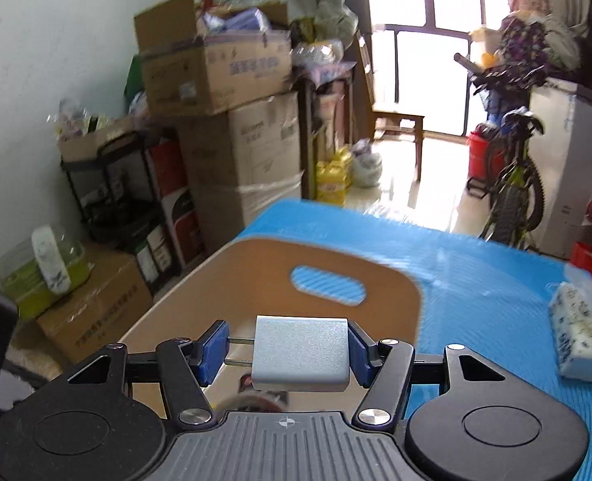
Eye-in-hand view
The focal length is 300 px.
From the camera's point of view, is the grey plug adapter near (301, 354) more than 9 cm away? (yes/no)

yes

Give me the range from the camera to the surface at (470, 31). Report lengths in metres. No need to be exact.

1.93 m

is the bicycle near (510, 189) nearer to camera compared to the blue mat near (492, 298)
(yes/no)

no

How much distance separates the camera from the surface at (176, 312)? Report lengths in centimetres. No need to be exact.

26 cm

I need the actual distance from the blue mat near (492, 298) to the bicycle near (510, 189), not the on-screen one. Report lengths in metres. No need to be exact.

0.39 m

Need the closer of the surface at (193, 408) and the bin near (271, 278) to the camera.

the surface at (193, 408)

